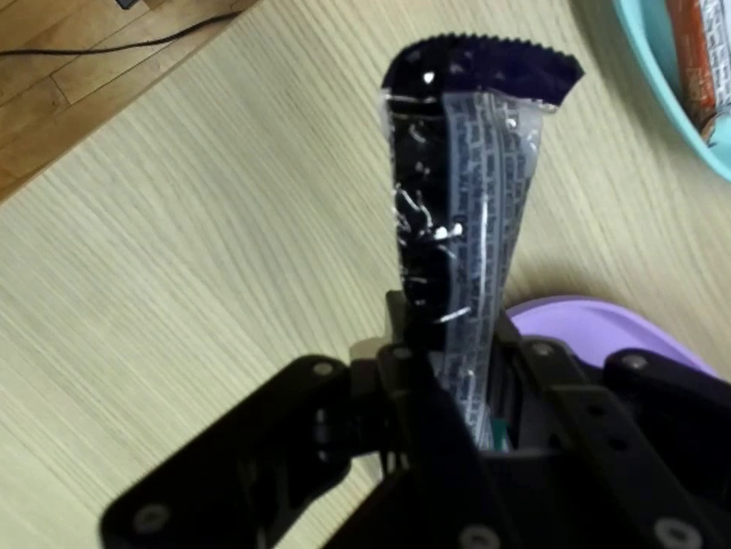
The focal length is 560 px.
- Camera-wise, the dark shiny wrapped bar seen at (480, 183) or the point at (274, 236), which is closer?
= dark shiny wrapped bar seen at (480, 183)
- hey which is further back, the point at (599, 290) or the point at (526, 80)
= point at (599, 290)
- Quick check: how far is the dark shiny wrapped bar seen at (480, 183) from the point at (274, 236) in centimeters?
= 18.1
- The point at (252, 120) is how far from the camera in centimeters?
= 27.0
- Checking: how far is the point at (710, 396) from my camera right now in centimeters?
= 11.3
- At what distance from the camera does the point at (33, 107) appear in centimeters?
= 94.7
- For the log: distance between the point at (252, 120) and the point at (33, 107) in centimeters?
= 88.7
- What is the true 3D distance from the point at (599, 290) to the point at (526, 80) in centimeters?
= 21.6
